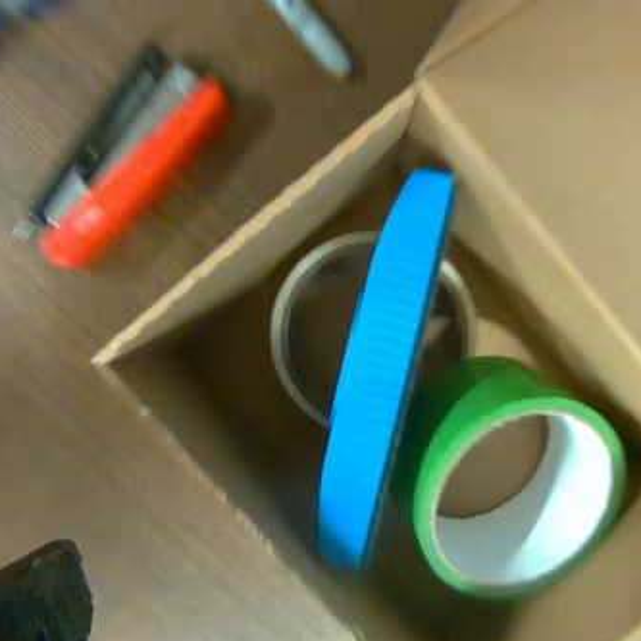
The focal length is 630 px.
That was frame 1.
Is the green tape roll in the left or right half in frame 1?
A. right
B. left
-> A
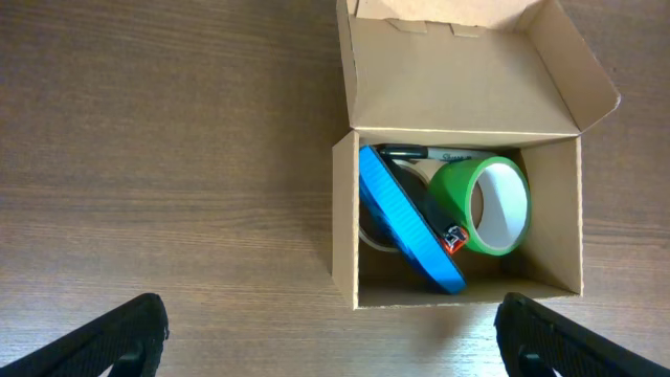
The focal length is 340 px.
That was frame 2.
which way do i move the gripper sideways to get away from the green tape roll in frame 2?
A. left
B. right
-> A
